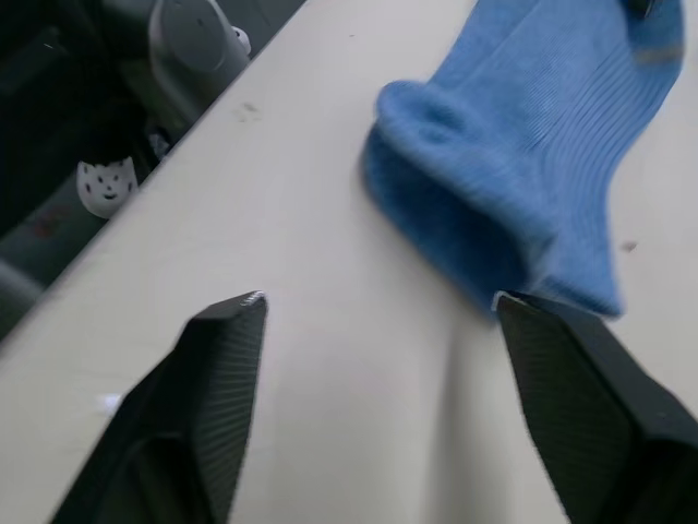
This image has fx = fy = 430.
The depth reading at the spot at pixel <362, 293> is 5.2 inches.
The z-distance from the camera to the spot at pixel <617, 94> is 7.6 inches.
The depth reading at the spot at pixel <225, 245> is 5.0 inches.
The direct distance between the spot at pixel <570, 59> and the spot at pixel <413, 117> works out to 4.1 inches.
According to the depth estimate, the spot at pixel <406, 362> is 4.9 inches from the camera.
